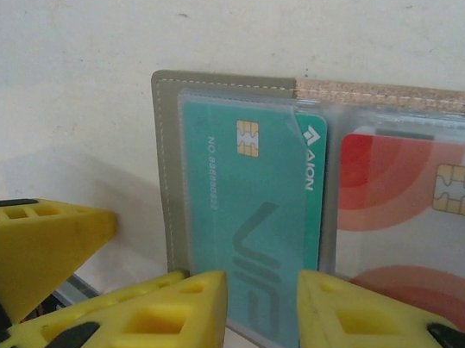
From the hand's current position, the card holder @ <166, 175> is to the left.
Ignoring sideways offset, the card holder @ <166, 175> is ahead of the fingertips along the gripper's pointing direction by 2 in.
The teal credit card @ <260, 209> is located 1 in from the end effector's fingertips.
